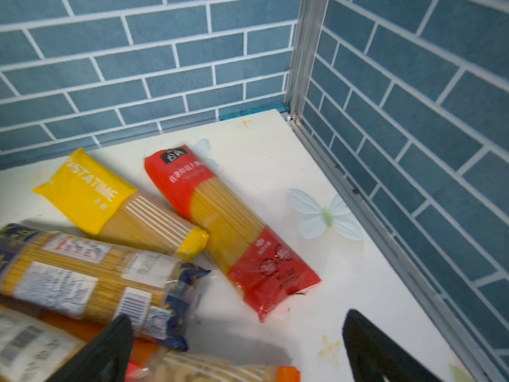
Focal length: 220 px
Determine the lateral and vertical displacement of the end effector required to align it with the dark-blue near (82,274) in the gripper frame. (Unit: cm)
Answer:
left by 15.7 cm, down by 7.9 cm
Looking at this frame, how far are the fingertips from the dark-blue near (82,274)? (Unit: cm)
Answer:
approx 20.6 cm
